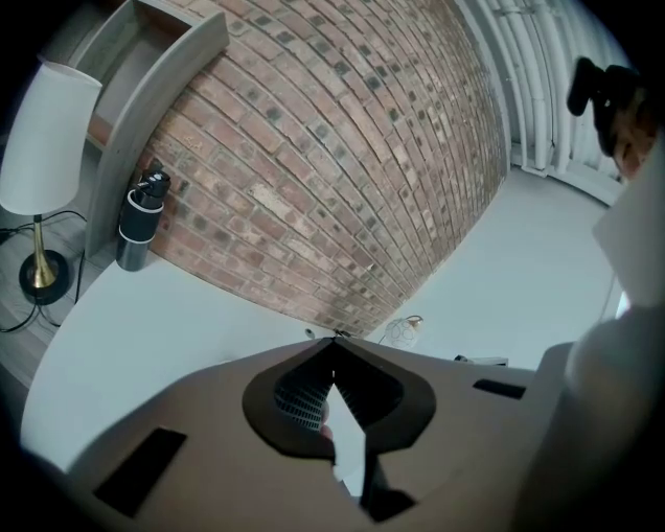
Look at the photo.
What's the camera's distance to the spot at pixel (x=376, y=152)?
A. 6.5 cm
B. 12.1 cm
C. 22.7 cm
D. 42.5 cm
D
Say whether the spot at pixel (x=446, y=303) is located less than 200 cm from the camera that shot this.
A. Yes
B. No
A
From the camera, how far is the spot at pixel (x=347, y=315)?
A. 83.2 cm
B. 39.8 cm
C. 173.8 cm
A
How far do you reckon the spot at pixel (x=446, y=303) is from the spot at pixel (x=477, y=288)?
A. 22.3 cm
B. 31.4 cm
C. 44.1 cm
A
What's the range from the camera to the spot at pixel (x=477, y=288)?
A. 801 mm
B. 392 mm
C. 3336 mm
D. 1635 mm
A
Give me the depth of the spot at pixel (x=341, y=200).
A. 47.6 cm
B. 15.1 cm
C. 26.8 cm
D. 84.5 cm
A
